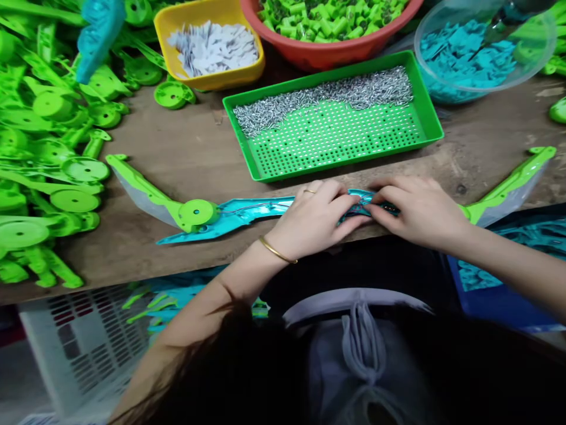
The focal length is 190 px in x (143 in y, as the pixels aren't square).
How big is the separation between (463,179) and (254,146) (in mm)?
297

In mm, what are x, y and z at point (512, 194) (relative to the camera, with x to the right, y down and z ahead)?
(288, -30, 192)

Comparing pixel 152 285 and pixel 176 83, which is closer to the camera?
pixel 176 83

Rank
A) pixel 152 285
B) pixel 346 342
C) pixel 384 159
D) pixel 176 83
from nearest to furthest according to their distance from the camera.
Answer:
pixel 346 342, pixel 384 159, pixel 176 83, pixel 152 285

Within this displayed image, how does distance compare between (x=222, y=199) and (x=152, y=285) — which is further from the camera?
(x=152, y=285)

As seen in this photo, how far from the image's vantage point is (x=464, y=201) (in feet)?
0.733

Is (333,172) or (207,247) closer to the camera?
(333,172)

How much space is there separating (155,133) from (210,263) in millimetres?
269

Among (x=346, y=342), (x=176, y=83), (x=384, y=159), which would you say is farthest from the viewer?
(x=176, y=83)

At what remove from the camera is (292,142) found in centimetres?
26.3

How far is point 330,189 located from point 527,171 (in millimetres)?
261

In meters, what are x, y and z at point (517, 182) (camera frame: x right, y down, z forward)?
(0.296, -0.051, 0.193)

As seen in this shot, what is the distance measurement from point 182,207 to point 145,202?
0.059 meters

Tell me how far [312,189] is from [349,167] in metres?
0.089

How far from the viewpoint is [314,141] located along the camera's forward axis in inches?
10.11

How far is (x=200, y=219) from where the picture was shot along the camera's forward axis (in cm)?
27.8

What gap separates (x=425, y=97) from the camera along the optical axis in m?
0.200

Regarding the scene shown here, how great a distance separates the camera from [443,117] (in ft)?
0.717

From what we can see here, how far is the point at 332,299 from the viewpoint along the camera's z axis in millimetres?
305

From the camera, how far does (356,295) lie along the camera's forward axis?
0.292 meters

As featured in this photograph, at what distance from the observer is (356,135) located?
24.4 cm

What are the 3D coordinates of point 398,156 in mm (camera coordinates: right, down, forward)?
(160, -104, 241)

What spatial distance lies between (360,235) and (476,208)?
15.1cm
